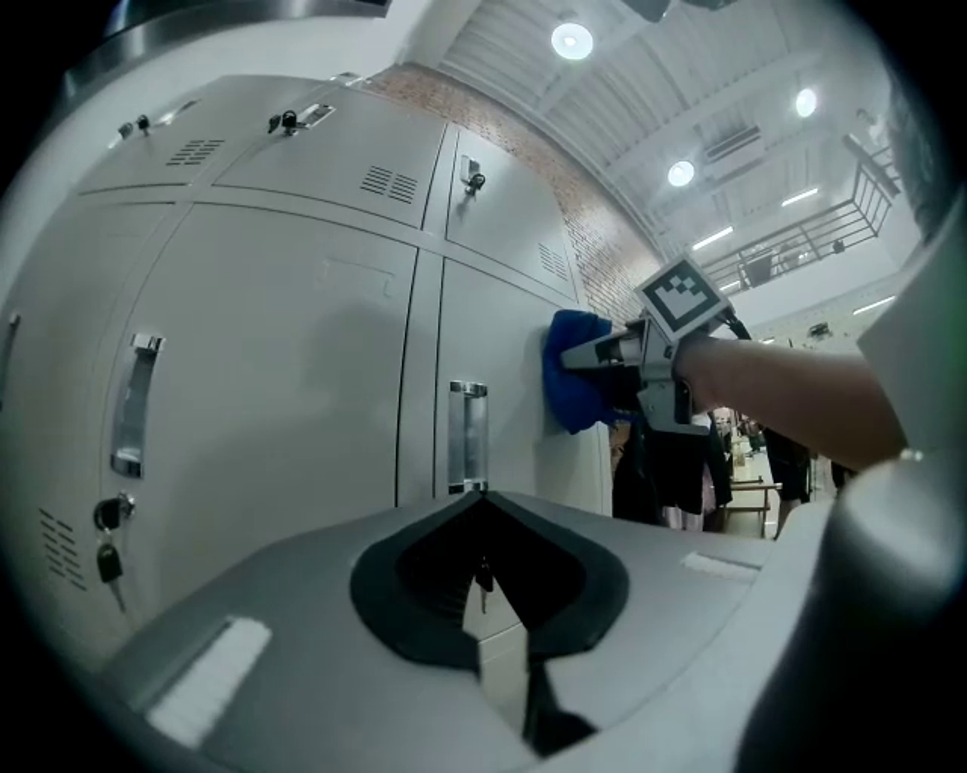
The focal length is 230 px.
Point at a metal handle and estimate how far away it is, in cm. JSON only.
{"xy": [469, 440], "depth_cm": 20.7}
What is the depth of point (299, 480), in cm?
12.7
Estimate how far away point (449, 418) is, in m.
0.20
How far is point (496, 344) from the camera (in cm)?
25.3
